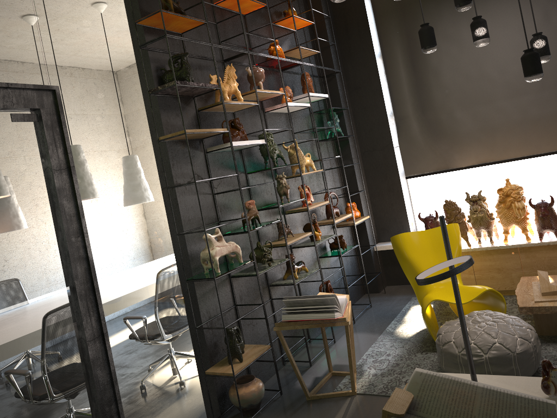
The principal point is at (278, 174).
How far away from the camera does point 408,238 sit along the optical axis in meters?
4.50

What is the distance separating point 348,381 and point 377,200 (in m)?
2.81

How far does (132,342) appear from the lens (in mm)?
3014

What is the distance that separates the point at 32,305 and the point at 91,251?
426 mm

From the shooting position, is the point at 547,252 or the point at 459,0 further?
the point at 547,252

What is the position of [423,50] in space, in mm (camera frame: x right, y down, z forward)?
(8474, -7231, 28124)

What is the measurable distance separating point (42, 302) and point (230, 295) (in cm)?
151

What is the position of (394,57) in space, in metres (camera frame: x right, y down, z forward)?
(1.39, -1.40, 5.79)

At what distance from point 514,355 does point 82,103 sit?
315 cm

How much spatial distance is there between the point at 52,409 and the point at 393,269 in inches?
173

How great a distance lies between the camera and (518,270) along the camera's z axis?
4.77 meters

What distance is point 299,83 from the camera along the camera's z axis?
5.42m

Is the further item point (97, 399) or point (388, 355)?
point (388, 355)

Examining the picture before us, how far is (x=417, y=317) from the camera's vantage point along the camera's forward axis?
15.6 ft

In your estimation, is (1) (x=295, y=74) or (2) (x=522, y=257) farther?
(1) (x=295, y=74)

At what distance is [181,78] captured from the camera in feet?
11.5

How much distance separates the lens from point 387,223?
6.04m

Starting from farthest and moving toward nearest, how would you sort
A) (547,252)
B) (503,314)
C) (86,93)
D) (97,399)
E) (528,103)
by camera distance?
(528,103) → (547,252) → (503,314) → (86,93) → (97,399)

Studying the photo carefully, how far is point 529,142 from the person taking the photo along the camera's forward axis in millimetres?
5148

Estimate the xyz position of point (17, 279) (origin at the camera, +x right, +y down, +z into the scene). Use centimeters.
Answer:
(-136, 55, 250)

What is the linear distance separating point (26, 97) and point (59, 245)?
851mm

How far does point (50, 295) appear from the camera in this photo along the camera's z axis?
264 centimetres

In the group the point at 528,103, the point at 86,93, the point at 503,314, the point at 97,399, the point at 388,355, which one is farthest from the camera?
the point at 528,103
